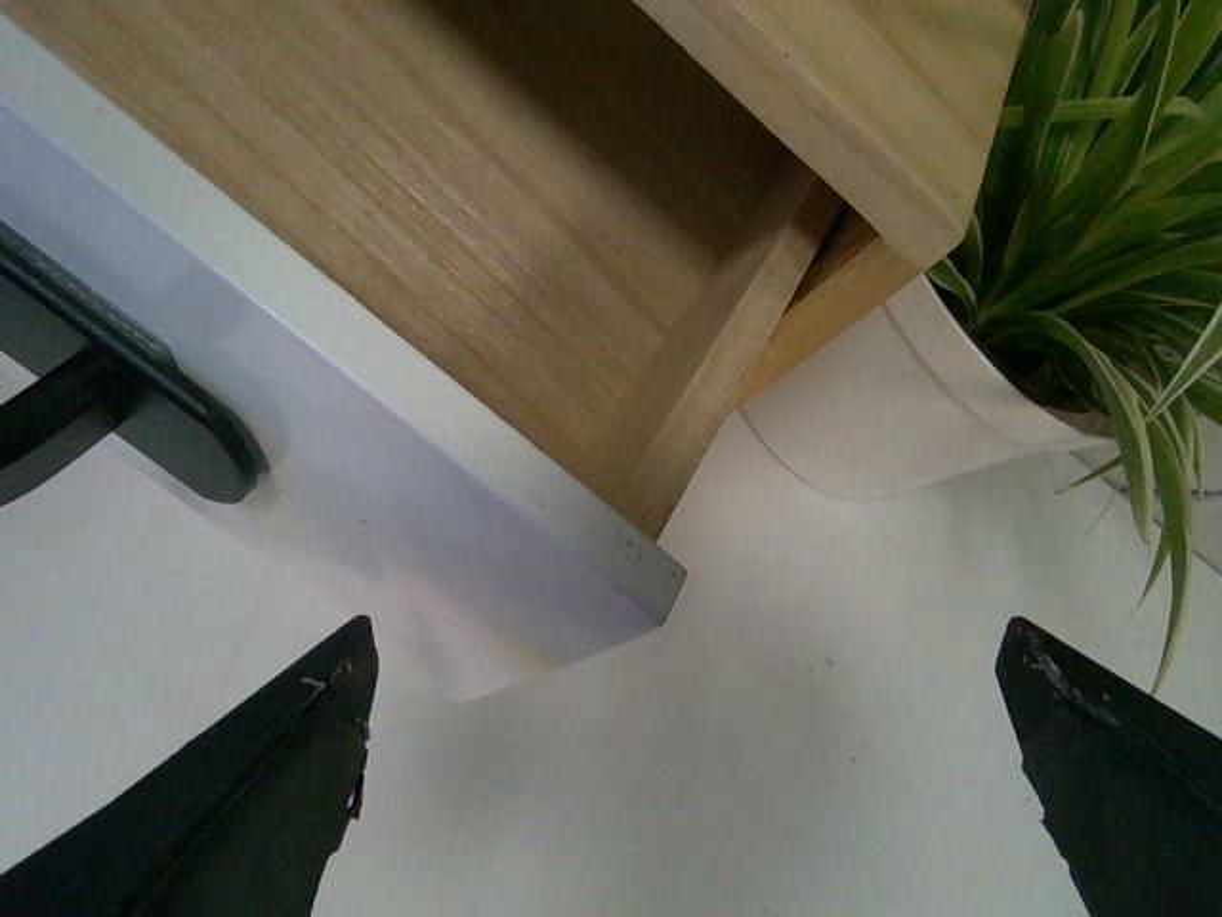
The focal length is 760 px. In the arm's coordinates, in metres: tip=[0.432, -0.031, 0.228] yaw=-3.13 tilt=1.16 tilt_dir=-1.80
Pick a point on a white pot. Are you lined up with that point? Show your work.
White pot: at (898, 409)
Spot straight below the gripper: (341, 812)
Error right in the image ≈ 0.176 m
Error up in the image ≈ 0.160 m
Image right, in the arm's axes = (cos(yaw), sin(yaw)) = (cos(-3.13), sin(-3.13)) = (-1.000, -0.012)
Image up, in the arm's axes = (-sin(yaw), cos(yaw)) = (0.012, -1.000)
Move = error right · image right + error up · image up = 0.176 · (-1.000, -0.012) + 0.160 · (0.012, -1.000) = (-0.174, -0.162) m
New position = tip + move = (0.432, -0.031) + (-0.174, -0.162) = (0.258, -0.193) m
Distance to move = √((-0.174)² + (-0.162)²) = 0.238 m
Lined up (within 0.02 m)? 0.238 ≥ 0.02, so no
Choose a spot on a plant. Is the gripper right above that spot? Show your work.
Plant: at (1117, 230)
Spot straight below the gripper: (341, 812)
Error right in the image ≈ 0.195 m
Error up in the image ≈ 0.189 m
Image right, in the arm's axes = (cos(yaw), sin(yaw)) = (cos(-3.13), sin(-3.13)) = (-1.000, -0.012)
Image up, in the arm's axes = (-sin(yaw), cos(yaw)) = (0.012, -1.000)
Move = error right · image right + error up · image up = 0.195 · (-1.000, -0.012) + 0.189 · (0.012, -1.000) = (-0.193, -0.191) m
New position = tip + move = (0.432, -0.031) + (-0.193, -0.191) = (0.239, -0.222) m
Distance to move = √((-0.193)² + (-0.191)²) = 0.272 m
Lined up (within 0.02 m)? 0.272 ≥ 0.02, so no
